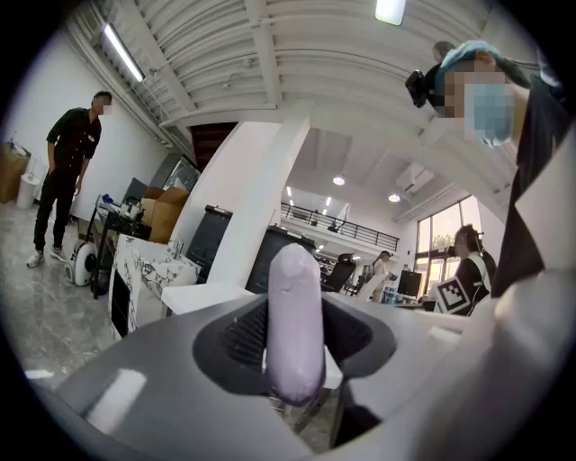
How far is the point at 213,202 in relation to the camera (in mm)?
1435

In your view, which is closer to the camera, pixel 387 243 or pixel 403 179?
pixel 403 179

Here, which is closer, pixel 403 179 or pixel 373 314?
pixel 373 314

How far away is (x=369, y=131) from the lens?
1210mm

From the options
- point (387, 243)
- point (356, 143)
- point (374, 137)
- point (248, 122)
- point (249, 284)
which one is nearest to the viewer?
point (249, 284)

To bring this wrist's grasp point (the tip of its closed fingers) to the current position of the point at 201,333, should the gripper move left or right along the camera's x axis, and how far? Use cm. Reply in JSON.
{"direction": "left", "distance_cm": 5.2}

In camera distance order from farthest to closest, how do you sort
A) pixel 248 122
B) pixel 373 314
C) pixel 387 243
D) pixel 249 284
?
pixel 387 243, pixel 248 122, pixel 249 284, pixel 373 314

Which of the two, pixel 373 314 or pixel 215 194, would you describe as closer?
pixel 373 314

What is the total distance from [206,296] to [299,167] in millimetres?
6680

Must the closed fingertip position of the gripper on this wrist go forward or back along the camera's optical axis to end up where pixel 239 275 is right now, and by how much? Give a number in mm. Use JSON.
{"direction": "forward", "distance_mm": 772}

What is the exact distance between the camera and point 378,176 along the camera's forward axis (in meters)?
4.977

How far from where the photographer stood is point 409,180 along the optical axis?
13.013ft

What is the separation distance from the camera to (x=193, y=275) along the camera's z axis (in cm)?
80.7

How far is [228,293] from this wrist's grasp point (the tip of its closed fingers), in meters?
0.729

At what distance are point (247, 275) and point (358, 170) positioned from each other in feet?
19.831

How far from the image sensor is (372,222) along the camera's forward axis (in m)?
5.968

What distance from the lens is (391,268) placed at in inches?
213.09

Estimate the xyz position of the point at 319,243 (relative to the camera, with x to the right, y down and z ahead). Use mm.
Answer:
(1380, 777, 6309)

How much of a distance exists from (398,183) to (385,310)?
6.526 metres

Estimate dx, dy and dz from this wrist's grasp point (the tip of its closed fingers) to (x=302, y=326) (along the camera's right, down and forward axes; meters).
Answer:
(0.001, 0.018, -0.026)

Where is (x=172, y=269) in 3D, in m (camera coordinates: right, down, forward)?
(-0.699, 0.251, 0.625)

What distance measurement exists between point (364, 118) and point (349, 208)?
5344 mm

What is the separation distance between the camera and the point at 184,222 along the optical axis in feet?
4.088

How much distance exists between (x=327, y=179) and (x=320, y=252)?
137.13 inches

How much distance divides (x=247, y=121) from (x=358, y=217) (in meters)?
5.995

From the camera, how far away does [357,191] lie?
19.670 ft

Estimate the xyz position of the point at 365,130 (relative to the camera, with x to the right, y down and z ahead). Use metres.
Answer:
(0.850, -1.107, 1.221)
